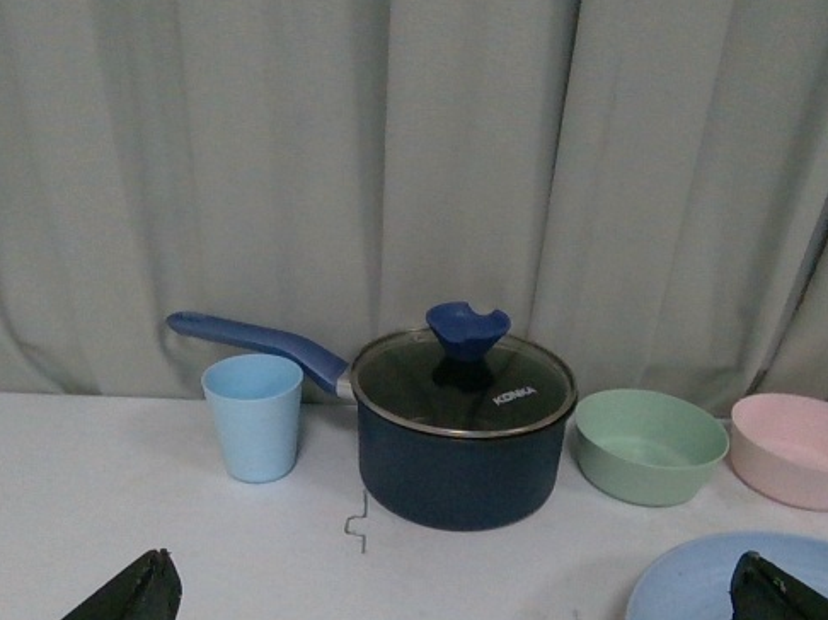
If the goal is to get the light blue cup farther from the photo's vertical midline, should I tap its left or right side?
Answer:
right
To set a cup down as far from the light blue cup as possible, which side of the image should it go on, right or left?
Answer:
right
